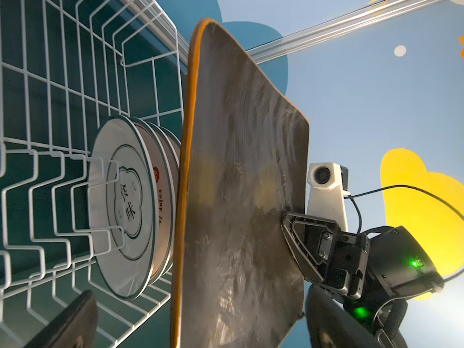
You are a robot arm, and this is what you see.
Q: up/down in my cam frame to face the dish rack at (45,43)
[A] up [B] down
A: [A]
Q: Please say if the dish rack is on the left or right of the tool.
[A] right [B] left
A: [B]
Q: In the left-right direction, how far is the round white plate at (123,203) from the fingers?
[A] 95 mm left [B] 95 mm right
A: [A]
